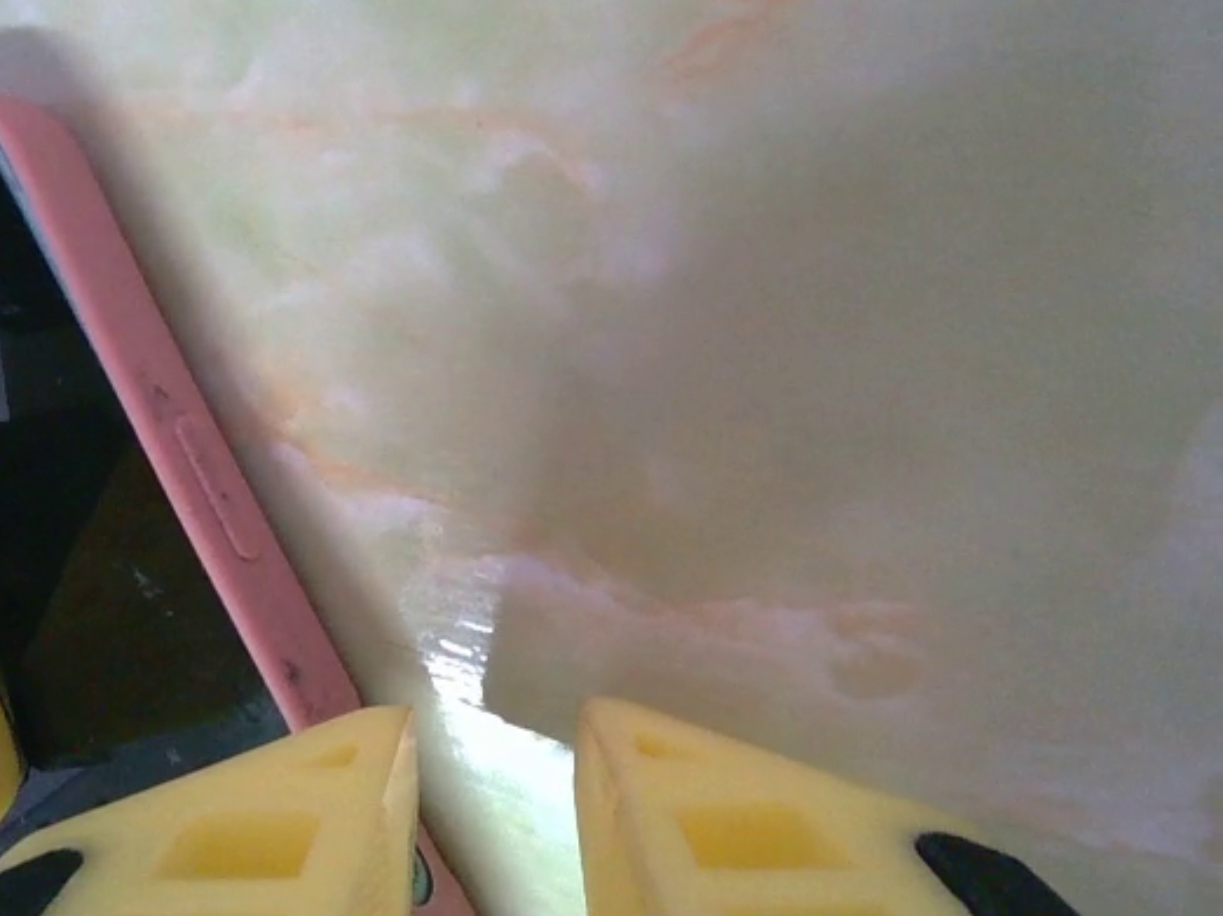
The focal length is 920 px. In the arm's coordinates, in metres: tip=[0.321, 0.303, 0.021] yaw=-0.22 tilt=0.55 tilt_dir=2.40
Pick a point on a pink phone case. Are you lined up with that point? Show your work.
Pink phone case: at (48, 169)
Where the gripper would land: (525, 713)
Error right in the picture ≈ -0.052 m
Error up in the picture ≈ 0.060 m
Picture right, in the arm's axes = (cos(yaw), sin(yaw)) = (cos(-0.22), sin(-0.22)) = (0.976, -0.218)
Picture up, in the arm's axes = (-sin(yaw), cos(yaw)) = (0.218, 0.976)
Move = error right · picture right + error up · picture up = -0.052 · (0.976, -0.218) + 0.060 · (0.218, 0.976) = (-0.038, 0.070) m
Goal = tip + move = (0.321, 0.303) + (-0.038, 0.070) = (0.283, 0.373) m
Length of the move = √((-0.038)² + 0.070²) = 0.080 m
Lined up (within 0.02 m)? 0.080 ≥ 0.02, so no
